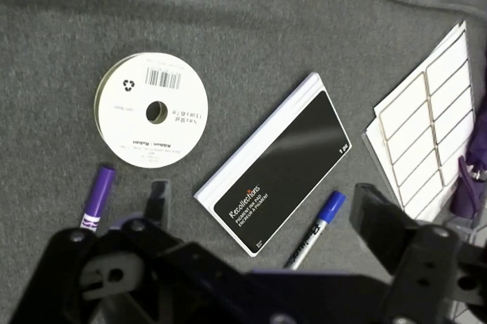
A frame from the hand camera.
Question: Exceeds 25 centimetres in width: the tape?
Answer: Nope.

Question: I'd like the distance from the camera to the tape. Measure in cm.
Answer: 30.6 centimetres.

